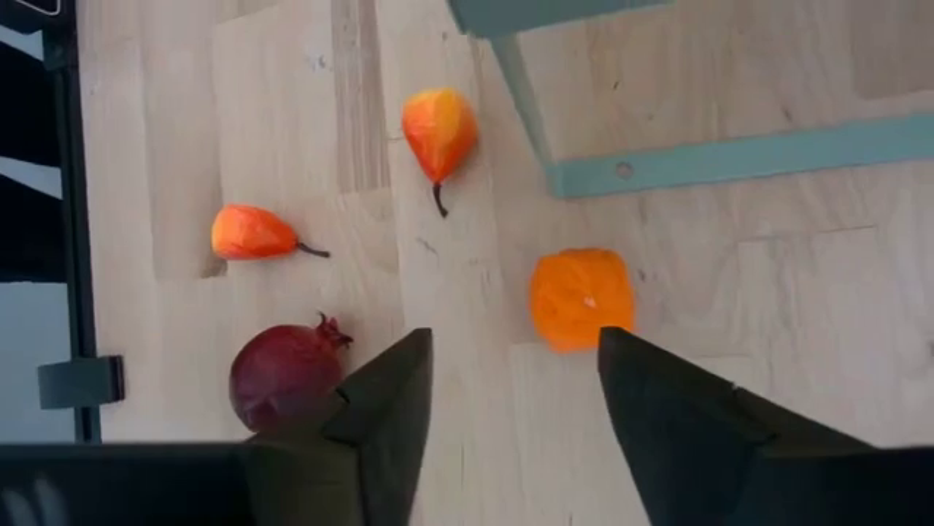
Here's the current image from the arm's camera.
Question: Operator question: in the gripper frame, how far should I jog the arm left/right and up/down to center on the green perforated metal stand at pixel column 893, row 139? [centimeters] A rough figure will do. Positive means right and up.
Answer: (+14, +4)

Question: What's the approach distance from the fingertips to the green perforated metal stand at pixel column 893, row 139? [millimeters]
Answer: 76

